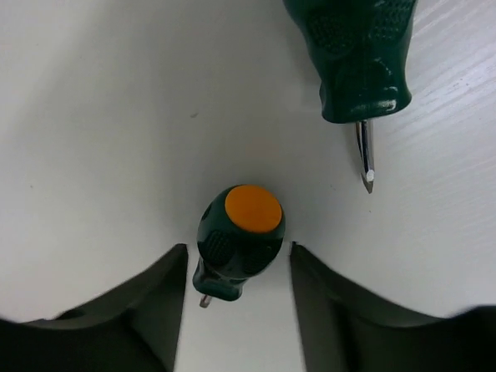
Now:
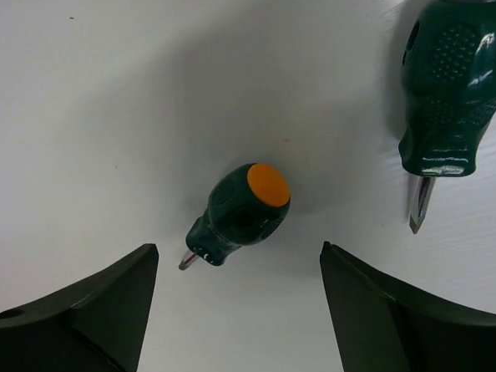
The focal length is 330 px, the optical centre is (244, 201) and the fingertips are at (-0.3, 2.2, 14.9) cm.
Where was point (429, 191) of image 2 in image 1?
[369, 138]
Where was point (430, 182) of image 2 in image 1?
[367, 128]
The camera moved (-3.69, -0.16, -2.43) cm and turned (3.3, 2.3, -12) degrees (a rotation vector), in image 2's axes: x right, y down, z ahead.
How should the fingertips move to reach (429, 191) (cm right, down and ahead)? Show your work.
Match in image 1: (369, 138)
Lens distortion: small
Corrected for the turn = (369, 138) rotated by (-3.3, -2.3, 12) degrees = (361, 183)
Disparity in x = 361 - 429 = -68 px
Pixels from centre = 361 - 244 = 117 px
Depth = (focal length * move right - pixels from centre * move ahead) / disparity = (330 * (-3.69) - 117 * (-2.43)) / (-68) = (-1217.7 - (-284.31)) / (-68) = -933.39 / (-68) = 13.7 cm
Right of the camera = (x - centre x) * depth / focal length = (429 - 244) * 13.7 / 330 = 7.7 cm
Down from the camera = (y - centre y) * depth / focal length = (191 - 201) * 13.7 / 330 = -0.4 cm
Offset = (right, down, depth) - fingertips = (7.7, -0.4, 13.7) - (-0.3, 2.2, 14.9) = (8.0, -2.6, -1.2) cm
Would the fingertips close on that exact spot? no
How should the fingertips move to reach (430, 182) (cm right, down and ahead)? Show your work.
Match in image 1: (367, 128)
Lens distortion: small
Corrected for the turn = (367, 128) rotated by (-3.3, -2.3, 12) degrees = (361, 174)
Disparity in x = 361 - 430 = -69 px
Pixels from centre = 361 - 244 = 117 px
Depth = (focal length * move right - pixels from centre * move ahead) / disparity = (330 * (-3.69) - 117 * (-2.43)) / (-69) = (-1217.7 - (-284.31)) / (-69) = -933.39 / (-69) = 13.5 cm
Right of the camera = (x - centre x) * depth / focal length = (430 - 244) * 13.5 / 330 = 7.6 cm
Down from the camera = (y - centre y) * depth / focal length = (182 - 201) * 13.5 / 330 = -0.8 cm
Offset = (right, down, depth) - fingertips = (7.6, -0.8, 13.5) - (-0.3, 2.2, 14.9) = (7.9, -3.0, -1.4) cm
Would the fingertips close on that exact spot? no
